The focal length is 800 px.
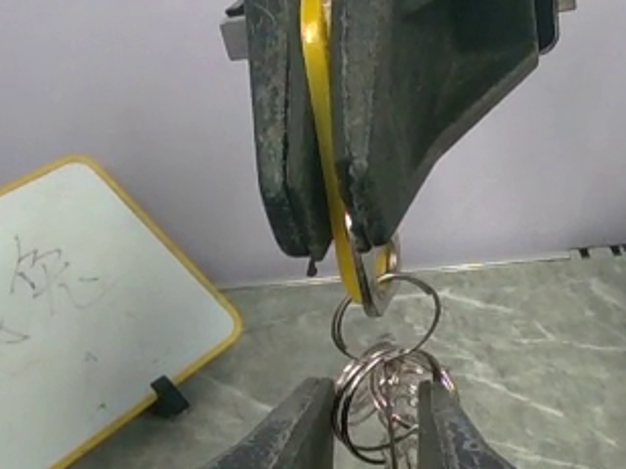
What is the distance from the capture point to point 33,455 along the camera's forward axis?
55.2 centimetres

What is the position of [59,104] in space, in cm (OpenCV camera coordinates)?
(-21.6, -11.1, 72.9)

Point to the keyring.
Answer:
(372, 388)

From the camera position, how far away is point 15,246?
0.637m

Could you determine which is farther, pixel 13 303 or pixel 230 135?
pixel 230 135

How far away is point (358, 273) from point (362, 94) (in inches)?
1.03

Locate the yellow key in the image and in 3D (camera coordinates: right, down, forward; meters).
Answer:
[324,118], at (0.002, -0.016, 0.110)

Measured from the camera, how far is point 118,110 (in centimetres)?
72.6

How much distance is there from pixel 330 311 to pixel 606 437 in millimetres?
264

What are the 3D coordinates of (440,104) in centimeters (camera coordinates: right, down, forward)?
(2.2, -2.3, 14.0)

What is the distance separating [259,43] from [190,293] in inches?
21.72

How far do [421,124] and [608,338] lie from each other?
1.741 ft

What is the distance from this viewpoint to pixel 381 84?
0.109 meters

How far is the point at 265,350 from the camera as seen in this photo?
66.4 centimetres

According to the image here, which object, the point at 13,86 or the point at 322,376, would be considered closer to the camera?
the point at 322,376

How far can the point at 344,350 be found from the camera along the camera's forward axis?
0.612 meters

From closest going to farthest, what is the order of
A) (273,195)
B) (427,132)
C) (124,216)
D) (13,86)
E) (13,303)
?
(273,195) → (427,132) → (13,303) → (124,216) → (13,86)

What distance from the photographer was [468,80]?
0.489ft

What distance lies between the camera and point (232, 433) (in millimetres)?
586
